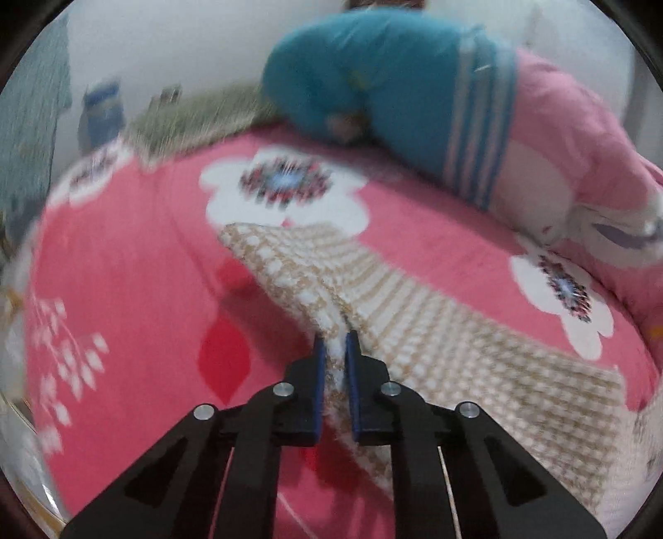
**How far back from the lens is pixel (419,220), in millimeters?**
280

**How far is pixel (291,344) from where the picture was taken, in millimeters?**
160

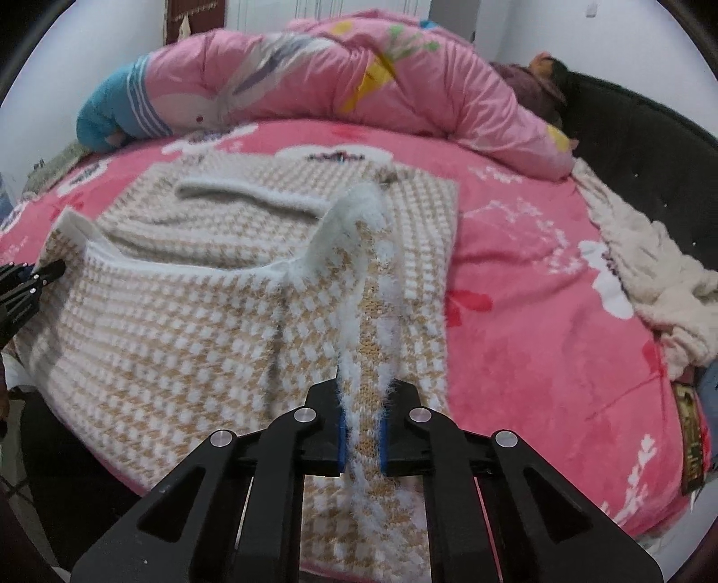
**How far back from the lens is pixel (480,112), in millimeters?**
478

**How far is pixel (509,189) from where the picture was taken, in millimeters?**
412

